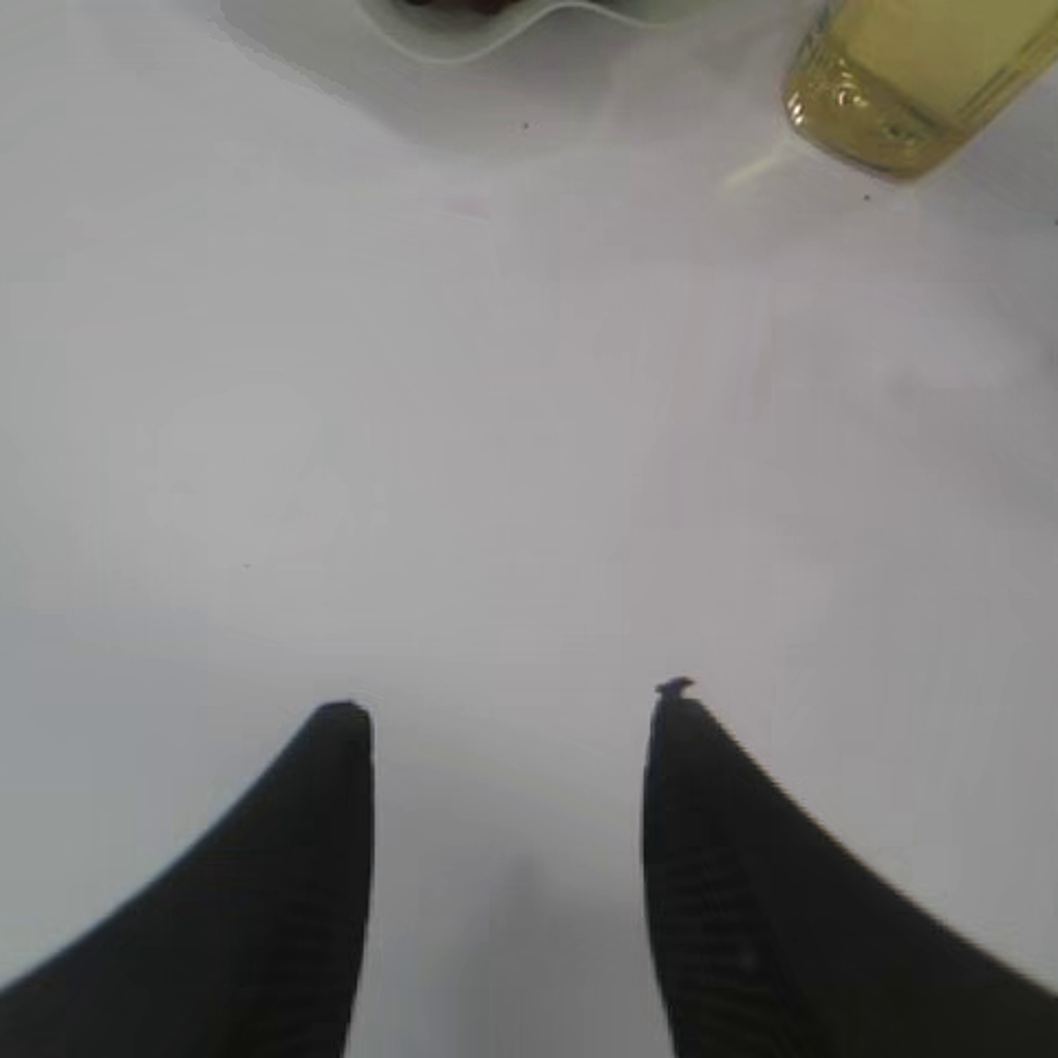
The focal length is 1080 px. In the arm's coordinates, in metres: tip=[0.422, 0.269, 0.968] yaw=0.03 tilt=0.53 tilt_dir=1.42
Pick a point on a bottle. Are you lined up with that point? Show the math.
Bottle: pixel (898, 78)
Where the gripper would land: (424, 703)
Offset right in the picture ≈ 0.137 m
Offset up in the picture ≈ 0.189 m
Picture right, in the arm's axes = (cos(yaw), sin(yaw)) = (cos(0.03), sin(0.03)) = (1.000, 0.030)
Picture up, in the arm's axes = (-sin(yaw), cos(yaw)) = (-0.030, 1.000)
Move = offset right × picture right + offset up × picture up = 0.137 × (1.000, 0.030) + 0.189 × (-0.030, 1.000) = (0.131, 0.193) m
New position = tip + move = (0.422, 0.269) + (0.131, 0.193) = (0.553, 0.462) m
Distance to move = √(0.131² + 0.193²) = 0.233 m
Lined up (within 0.02 m)? 0.233 ≥ 0.02, so no
